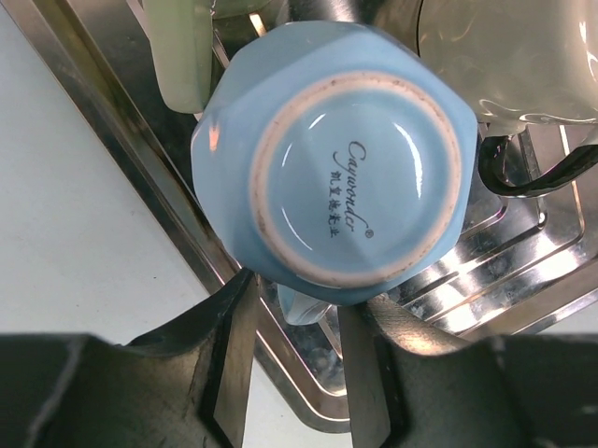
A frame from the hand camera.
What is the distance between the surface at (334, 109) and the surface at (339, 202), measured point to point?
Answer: 0.8 inches
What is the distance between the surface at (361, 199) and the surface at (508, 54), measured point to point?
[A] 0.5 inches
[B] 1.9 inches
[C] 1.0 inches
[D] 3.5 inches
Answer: D
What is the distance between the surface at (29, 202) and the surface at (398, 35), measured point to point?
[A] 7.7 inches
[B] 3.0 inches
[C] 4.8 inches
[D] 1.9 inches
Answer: A
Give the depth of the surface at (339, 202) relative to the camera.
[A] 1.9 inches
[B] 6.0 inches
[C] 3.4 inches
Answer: C
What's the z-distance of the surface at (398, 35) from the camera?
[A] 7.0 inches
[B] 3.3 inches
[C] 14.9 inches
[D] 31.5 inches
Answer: A
